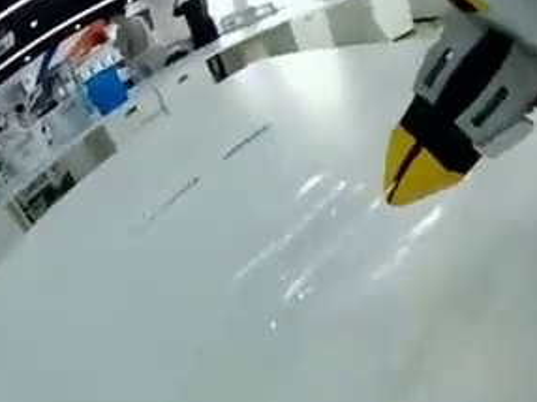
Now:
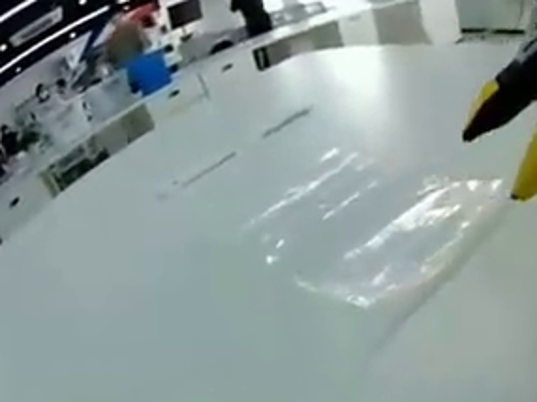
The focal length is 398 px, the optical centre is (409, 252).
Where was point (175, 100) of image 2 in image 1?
[134, 118]
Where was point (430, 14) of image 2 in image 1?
[382, 7]
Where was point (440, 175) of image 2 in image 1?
hidden
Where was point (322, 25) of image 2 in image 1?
[273, 27]
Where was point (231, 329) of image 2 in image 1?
[218, 358]
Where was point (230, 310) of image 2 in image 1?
[213, 339]
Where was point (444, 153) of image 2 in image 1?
hidden
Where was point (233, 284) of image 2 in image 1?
[214, 312]
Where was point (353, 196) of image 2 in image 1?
[321, 210]
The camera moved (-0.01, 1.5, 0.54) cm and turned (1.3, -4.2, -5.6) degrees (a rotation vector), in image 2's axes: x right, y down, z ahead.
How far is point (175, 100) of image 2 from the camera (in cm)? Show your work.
Match in image 1: (134, 118)
Lens distortion: too large to triangulate
Depth ~ 181.2 cm
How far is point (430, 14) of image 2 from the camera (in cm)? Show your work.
Match in image 1: (382, 7)
Lens distortion: too large to triangulate
Depth ~ 326.7 cm
